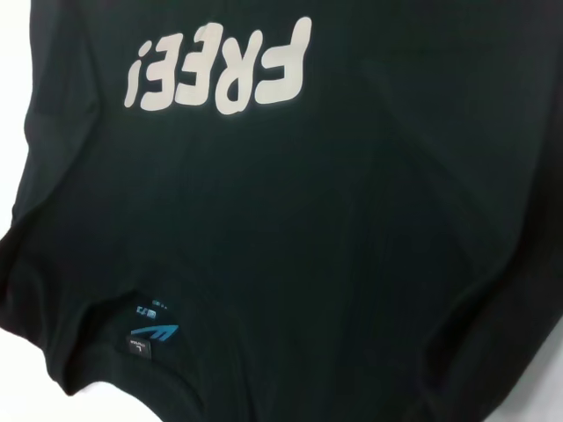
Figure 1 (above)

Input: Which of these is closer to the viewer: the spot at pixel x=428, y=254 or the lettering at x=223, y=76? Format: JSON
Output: {"estimate": "spot at pixel x=428, y=254"}
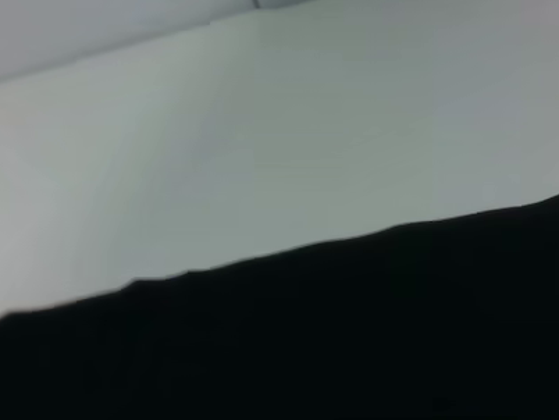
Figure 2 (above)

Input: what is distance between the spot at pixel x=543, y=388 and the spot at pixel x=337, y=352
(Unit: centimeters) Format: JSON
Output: {"estimate_cm": 10.0}
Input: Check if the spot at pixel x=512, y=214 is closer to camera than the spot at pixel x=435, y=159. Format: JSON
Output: {"estimate": true}
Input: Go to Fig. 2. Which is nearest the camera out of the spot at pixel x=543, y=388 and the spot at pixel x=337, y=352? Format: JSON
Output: {"estimate": "spot at pixel x=543, y=388"}
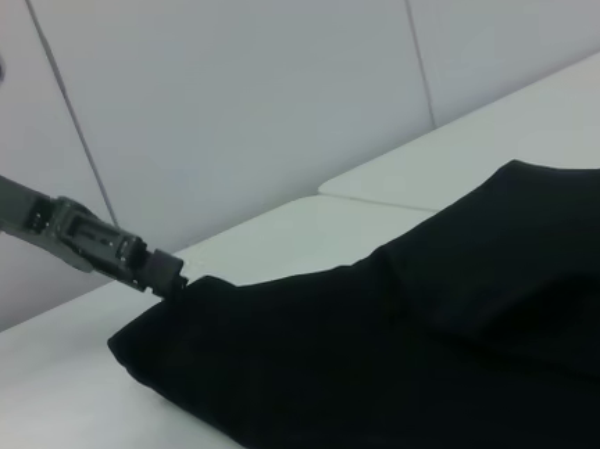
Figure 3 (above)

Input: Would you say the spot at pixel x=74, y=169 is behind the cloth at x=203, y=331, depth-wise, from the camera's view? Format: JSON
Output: {"estimate": true}
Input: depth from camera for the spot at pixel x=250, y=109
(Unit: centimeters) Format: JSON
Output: {"estimate_cm": 87.5}
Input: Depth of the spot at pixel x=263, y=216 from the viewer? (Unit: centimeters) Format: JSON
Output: {"estimate_cm": 86.7}
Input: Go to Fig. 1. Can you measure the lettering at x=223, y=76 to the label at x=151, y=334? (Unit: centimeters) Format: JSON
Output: {"estimate_cm": 16.9}
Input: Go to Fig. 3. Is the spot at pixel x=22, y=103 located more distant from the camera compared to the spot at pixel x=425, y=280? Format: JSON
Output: {"estimate": true}
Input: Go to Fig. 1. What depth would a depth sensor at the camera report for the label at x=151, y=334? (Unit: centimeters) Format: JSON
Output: {"estimate_cm": 33.7}
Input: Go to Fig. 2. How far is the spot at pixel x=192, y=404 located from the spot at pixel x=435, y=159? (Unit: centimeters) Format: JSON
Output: {"estimate_cm": 21.9}
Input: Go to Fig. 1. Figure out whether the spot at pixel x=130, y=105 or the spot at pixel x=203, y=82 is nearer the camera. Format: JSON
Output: {"estimate": "spot at pixel x=203, y=82"}
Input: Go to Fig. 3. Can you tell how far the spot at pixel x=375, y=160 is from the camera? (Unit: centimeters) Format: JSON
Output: {"estimate_cm": 93.8}
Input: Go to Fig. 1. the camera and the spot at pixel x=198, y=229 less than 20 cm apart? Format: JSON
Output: {"estimate": false}
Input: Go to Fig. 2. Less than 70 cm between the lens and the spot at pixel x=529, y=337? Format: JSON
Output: {"estimate": true}
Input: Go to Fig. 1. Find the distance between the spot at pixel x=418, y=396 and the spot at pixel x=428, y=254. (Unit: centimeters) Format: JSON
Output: {"estimate_cm": 5.7}
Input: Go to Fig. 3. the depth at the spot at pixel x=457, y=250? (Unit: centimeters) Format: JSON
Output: {"estimate_cm": 61.3}
